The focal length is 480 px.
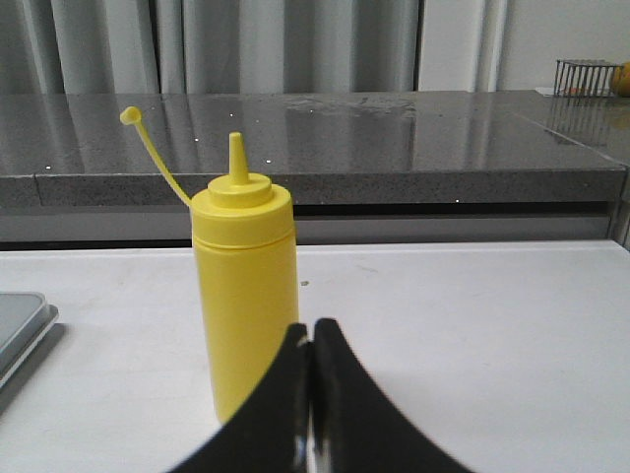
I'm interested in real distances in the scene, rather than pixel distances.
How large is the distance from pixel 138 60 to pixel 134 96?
8.7 cm

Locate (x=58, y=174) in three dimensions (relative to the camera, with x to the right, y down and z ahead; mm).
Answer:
(-299, -59, 558)

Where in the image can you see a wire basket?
(586, 76)

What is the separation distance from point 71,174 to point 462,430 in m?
0.487

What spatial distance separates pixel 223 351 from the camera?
0.988 feet

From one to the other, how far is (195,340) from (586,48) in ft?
3.541

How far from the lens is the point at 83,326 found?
0.443 metres

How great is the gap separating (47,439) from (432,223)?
17.00 inches

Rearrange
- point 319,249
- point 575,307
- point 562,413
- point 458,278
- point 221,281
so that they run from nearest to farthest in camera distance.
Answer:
point 221,281
point 562,413
point 575,307
point 458,278
point 319,249

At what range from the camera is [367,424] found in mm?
73

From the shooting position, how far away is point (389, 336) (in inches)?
16.42

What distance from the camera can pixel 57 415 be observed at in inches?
13.44

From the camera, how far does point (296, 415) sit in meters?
0.077

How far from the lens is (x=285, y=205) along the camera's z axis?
0.279 metres

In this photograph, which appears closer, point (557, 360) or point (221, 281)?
point (221, 281)

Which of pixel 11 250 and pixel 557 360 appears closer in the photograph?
pixel 557 360

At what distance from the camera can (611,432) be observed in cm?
31.4

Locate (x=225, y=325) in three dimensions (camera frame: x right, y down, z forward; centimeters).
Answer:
(-5.6, 6.0, 29.1)
